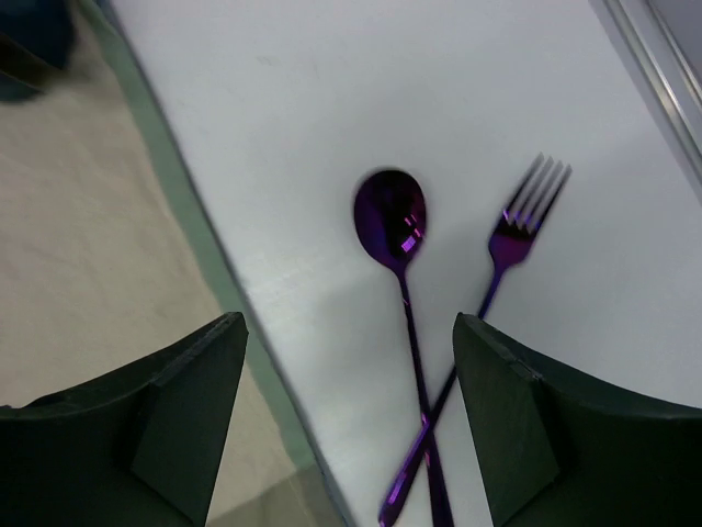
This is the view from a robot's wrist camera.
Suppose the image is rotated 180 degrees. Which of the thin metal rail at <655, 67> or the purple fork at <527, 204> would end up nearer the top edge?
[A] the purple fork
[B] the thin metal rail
A
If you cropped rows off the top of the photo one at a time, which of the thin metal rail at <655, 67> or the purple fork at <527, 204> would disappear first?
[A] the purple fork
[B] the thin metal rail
B
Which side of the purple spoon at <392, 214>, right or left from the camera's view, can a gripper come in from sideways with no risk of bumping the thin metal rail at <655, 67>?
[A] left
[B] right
A
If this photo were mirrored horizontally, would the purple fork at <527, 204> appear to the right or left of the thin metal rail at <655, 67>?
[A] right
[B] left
A
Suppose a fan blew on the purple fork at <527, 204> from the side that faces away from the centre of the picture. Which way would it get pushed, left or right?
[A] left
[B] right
A
